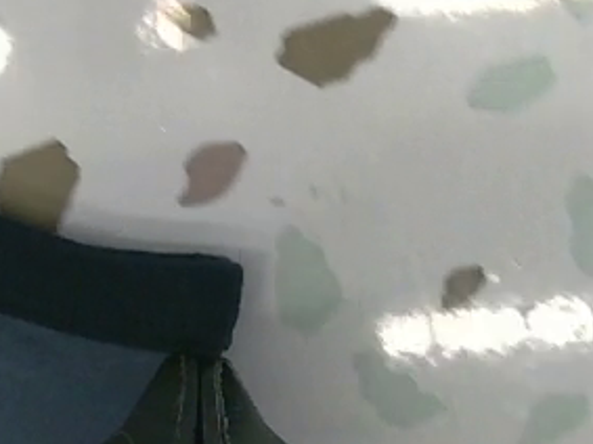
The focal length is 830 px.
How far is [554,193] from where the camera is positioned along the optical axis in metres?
0.146

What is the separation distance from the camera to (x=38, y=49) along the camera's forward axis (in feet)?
0.450

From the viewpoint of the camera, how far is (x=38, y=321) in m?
0.146

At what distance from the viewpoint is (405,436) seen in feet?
0.510

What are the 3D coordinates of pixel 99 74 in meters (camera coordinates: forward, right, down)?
(0.138, -0.033, -0.025)

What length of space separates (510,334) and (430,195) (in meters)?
0.030

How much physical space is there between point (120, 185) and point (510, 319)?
0.073 metres

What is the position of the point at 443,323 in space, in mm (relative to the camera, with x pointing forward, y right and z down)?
(150, 26, 18)

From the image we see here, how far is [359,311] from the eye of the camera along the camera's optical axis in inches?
5.88

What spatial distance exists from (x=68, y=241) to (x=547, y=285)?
0.279 ft

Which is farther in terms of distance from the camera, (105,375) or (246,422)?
(105,375)

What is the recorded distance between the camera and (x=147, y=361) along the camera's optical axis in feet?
0.488

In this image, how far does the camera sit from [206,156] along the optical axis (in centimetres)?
14.2

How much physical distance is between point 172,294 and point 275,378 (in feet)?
0.082

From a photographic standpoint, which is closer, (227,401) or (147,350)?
(227,401)

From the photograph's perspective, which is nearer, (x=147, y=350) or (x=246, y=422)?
(x=246, y=422)

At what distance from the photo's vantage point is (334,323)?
5.90 inches

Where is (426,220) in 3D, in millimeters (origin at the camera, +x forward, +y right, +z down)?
(146, 22, 0)

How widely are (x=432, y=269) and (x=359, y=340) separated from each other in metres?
0.018

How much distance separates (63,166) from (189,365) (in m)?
0.041

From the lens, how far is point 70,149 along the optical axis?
0.141m
